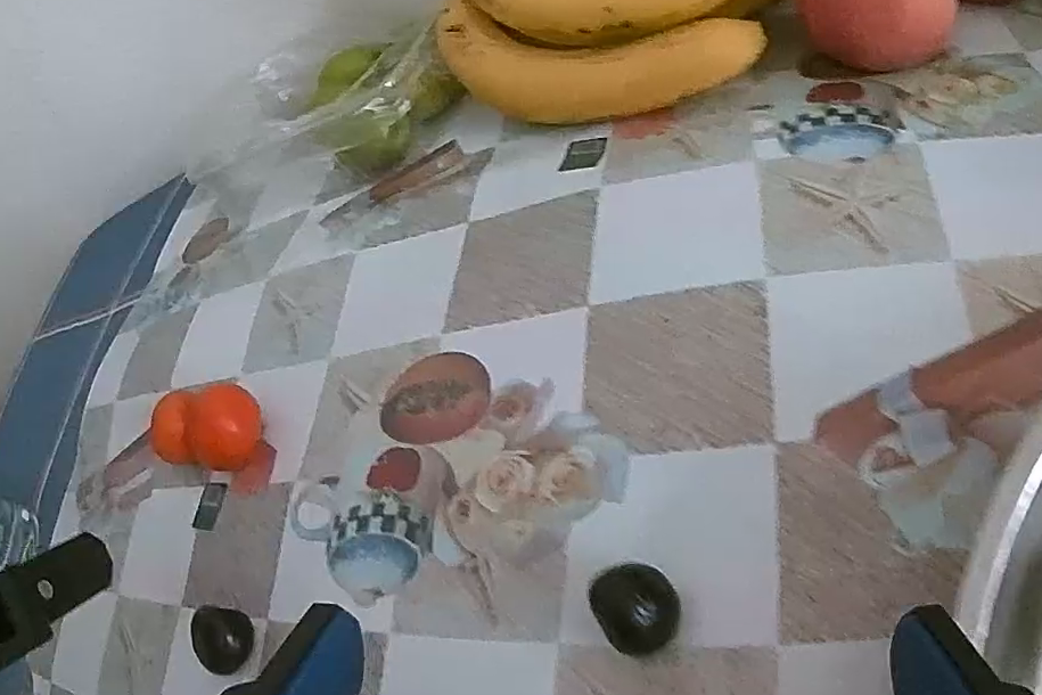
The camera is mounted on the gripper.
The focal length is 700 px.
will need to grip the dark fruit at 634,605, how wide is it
0.022 m
